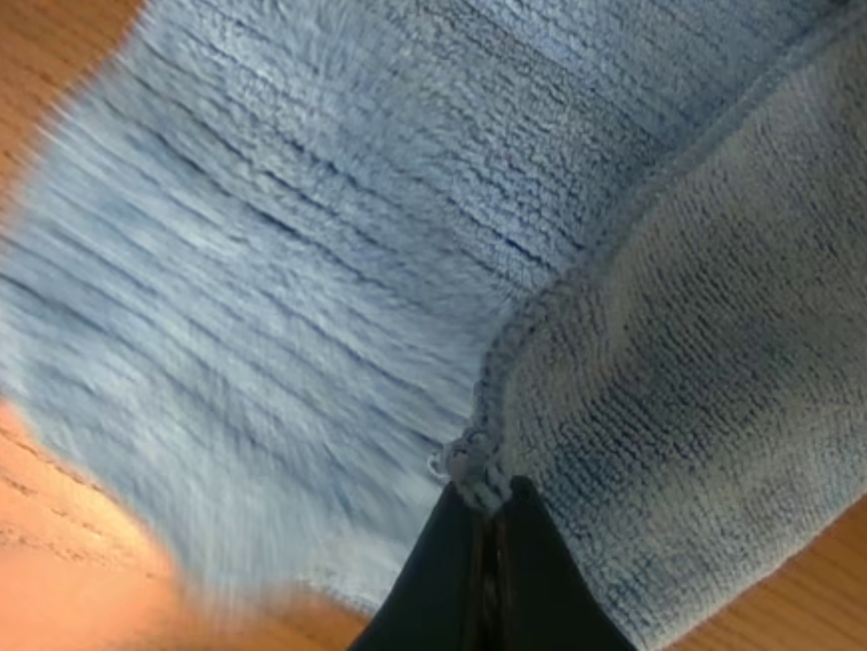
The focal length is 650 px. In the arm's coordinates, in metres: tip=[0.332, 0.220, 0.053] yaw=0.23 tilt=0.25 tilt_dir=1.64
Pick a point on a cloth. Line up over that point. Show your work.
Cloth: pixel (670, 184)
Going straight down, the gripper lands at: (469, 386)
Offset right in the image ≈ 0.044 m
Offset up in the image ≈ 0.048 m
Image right, in the arm's axes = (cos(yaw), sin(yaw)) = (cos(0.23), sin(0.23)) = (0.974, 0.228)
Image up, in the arm's axes = (-sin(yaw), cos(yaw)) = (-0.228, 0.974)
Move = offset right × image right + offset up × image up = 0.044 × (0.974, 0.228) + 0.048 × (-0.228, 0.974) = (0.032, 0.057) m
New position = tip + move = (0.332, 0.220) + (0.032, 0.057) = (0.364, 0.277) m
Length of the move = √(0.032² + 0.057²) = 0.065 m
Lined up before the move (within 0.02 m)? 0.065 ≥ 0.02, so no
